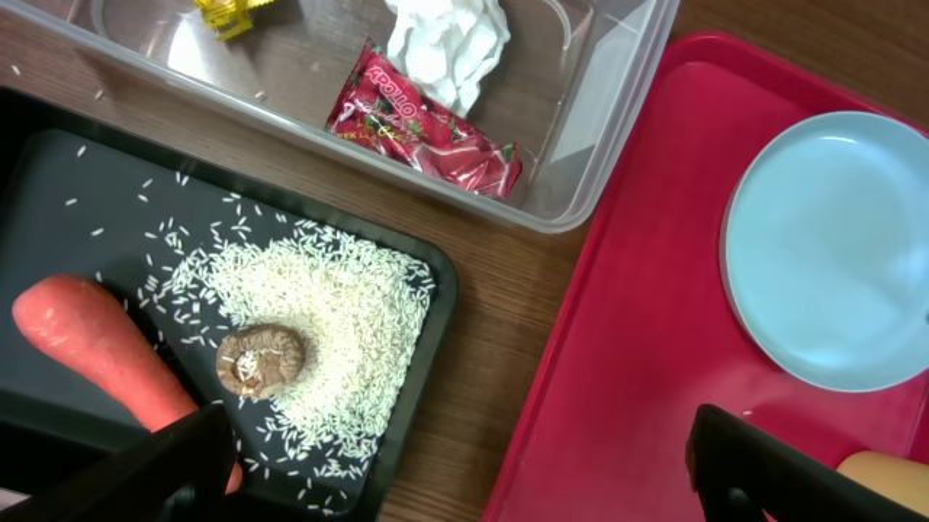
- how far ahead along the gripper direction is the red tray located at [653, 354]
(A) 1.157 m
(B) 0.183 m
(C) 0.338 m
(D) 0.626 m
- (B)
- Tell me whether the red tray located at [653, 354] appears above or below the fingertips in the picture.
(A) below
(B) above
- (B)
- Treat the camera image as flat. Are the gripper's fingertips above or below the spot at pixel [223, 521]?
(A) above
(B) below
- (A)
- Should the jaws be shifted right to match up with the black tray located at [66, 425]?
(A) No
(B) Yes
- (A)
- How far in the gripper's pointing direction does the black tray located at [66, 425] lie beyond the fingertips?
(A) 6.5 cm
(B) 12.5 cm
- (B)
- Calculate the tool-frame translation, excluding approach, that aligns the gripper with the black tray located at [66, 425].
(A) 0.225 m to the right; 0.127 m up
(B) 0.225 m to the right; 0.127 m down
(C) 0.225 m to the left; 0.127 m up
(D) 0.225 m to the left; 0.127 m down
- (D)
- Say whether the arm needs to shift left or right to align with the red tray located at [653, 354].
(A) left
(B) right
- (B)
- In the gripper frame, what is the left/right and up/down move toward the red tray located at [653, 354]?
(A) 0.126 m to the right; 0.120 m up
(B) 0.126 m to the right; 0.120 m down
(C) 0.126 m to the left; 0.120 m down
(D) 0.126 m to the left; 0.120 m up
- (B)
